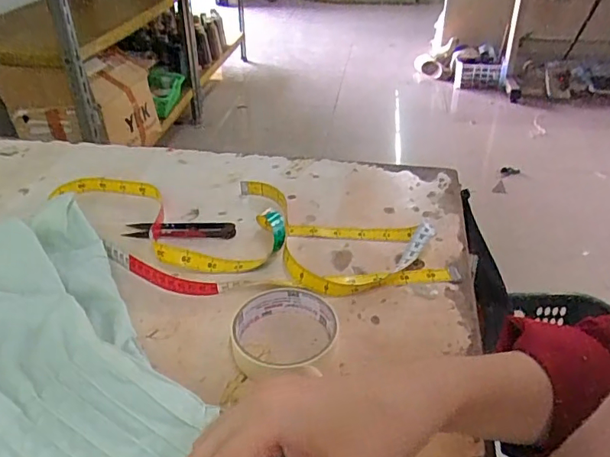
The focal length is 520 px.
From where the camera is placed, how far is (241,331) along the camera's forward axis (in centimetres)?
42.8

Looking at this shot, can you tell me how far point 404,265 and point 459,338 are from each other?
0.09 meters

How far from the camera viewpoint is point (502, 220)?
81.98 inches

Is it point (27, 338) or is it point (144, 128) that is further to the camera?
point (144, 128)

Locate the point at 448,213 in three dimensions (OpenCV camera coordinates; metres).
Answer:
(0.158, -0.016, 0.570)

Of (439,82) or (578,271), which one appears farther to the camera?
(439,82)

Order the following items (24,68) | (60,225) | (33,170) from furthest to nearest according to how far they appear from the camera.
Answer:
(24,68)
(33,170)
(60,225)

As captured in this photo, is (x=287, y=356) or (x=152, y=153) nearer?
(x=287, y=356)

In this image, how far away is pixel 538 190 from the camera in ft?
6.84

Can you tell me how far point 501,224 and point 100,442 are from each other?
6.564 ft

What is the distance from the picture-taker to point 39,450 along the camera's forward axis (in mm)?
327

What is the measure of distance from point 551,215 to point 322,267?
1910 millimetres

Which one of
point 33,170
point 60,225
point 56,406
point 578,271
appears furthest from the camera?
point 578,271

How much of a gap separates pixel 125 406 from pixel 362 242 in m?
0.28

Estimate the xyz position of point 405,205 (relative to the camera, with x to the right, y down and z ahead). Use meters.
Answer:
(0.113, -0.025, 0.579)

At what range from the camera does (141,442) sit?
322mm

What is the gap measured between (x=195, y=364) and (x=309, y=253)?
16.4 centimetres

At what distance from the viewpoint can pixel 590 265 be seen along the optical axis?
84.53 inches

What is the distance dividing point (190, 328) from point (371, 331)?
152 mm

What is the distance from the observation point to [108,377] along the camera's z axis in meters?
0.35

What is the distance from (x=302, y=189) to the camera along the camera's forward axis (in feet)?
2.02

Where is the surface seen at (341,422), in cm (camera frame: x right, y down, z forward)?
(1.6, 8.5, 22.4)

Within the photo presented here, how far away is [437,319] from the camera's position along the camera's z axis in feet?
1.45
